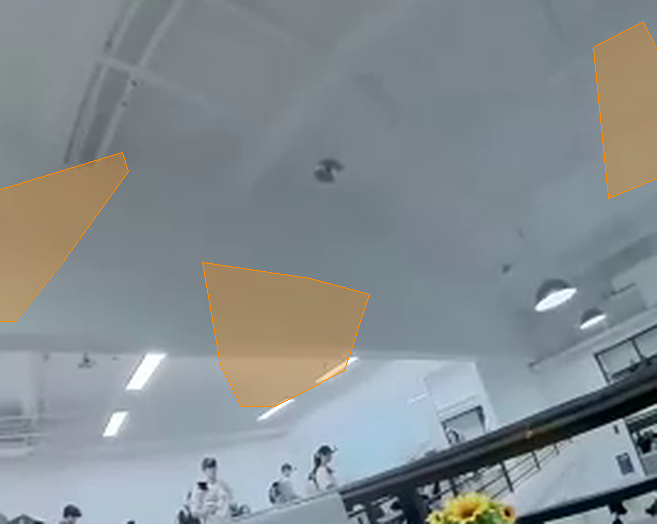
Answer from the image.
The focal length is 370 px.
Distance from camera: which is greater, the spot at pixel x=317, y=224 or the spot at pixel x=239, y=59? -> spot at pixel x=317, y=224
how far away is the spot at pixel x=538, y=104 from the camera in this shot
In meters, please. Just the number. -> 3.13
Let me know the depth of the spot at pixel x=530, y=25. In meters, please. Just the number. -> 2.52
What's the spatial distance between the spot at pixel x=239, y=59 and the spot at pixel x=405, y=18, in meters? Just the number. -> 1.13
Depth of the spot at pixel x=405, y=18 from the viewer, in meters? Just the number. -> 2.46
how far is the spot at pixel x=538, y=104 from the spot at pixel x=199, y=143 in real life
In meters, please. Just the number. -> 2.91
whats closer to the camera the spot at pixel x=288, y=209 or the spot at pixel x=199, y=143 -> spot at pixel x=199, y=143
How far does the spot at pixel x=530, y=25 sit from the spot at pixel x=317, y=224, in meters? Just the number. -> 2.60
